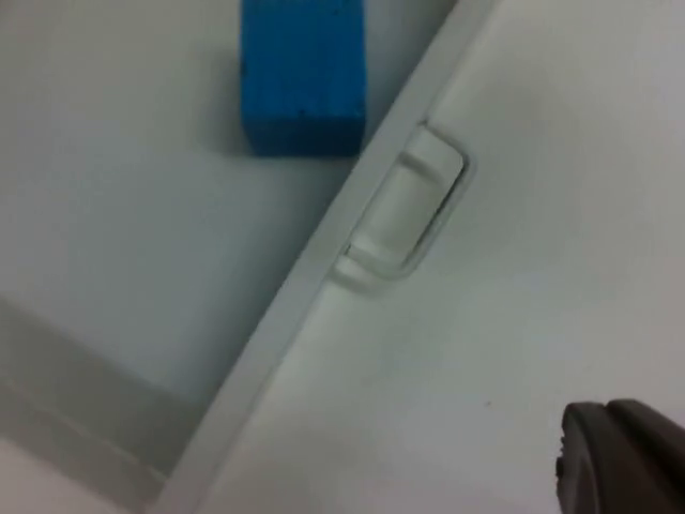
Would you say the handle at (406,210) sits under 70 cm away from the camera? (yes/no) Yes.
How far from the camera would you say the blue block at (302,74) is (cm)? ~26.7 cm.
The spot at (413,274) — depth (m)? ~0.295 m.
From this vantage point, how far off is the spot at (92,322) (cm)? ~30.0 cm.
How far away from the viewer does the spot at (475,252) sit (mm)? ~295 mm.
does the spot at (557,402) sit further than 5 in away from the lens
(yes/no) Yes.
